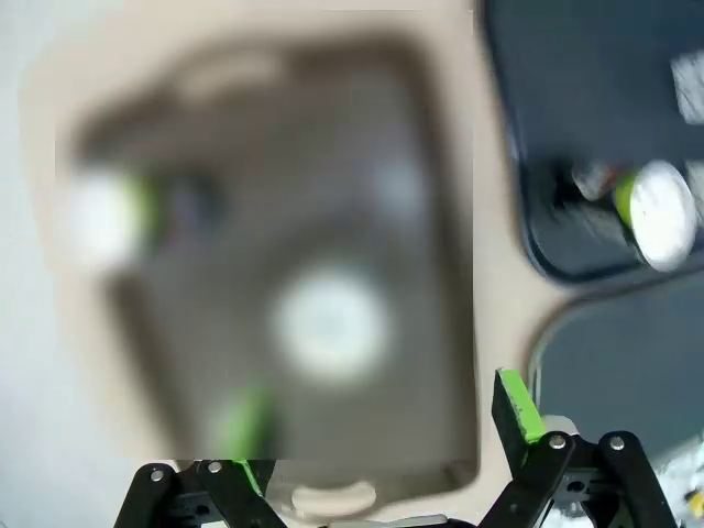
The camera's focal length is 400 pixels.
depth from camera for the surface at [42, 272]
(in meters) ~0.297 m
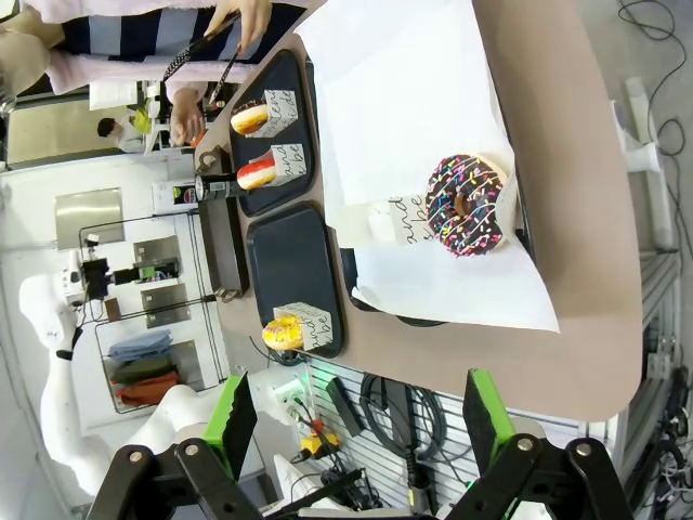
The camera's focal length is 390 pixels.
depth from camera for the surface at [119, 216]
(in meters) ~3.647 m
